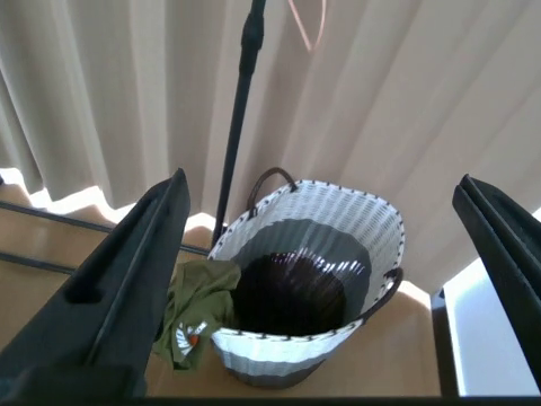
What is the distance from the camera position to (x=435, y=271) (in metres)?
1.232

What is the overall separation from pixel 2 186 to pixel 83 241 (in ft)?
1.116

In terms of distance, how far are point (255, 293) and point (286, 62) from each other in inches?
25.65

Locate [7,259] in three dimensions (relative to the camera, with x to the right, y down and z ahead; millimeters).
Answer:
(-743, 162, 1082)

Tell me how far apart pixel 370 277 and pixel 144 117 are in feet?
2.355

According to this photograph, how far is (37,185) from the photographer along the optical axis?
3.919 feet

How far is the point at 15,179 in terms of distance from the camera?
4.061ft

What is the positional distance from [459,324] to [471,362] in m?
0.131

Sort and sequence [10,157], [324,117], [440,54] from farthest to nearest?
[10,157] → [324,117] → [440,54]

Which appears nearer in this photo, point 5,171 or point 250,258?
point 250,258

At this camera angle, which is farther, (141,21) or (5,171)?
(5,171)

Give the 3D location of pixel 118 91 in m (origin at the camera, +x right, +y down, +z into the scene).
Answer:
(-0.365, -0.271, 0.912)

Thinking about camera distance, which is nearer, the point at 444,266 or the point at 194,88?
the point at 194,88

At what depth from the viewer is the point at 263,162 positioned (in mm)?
1001

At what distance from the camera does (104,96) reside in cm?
91.2

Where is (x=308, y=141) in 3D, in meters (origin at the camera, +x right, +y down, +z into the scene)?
(0.098, -0.154, 0.902)

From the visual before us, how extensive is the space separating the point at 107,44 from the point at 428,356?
50.55 inches

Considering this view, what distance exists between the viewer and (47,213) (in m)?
1.190

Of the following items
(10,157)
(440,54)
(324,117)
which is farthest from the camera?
(10,157)

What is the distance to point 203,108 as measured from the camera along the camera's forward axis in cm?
92.1

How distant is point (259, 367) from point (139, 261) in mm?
749

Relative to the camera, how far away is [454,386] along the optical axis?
3.432ft

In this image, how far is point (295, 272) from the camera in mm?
1134
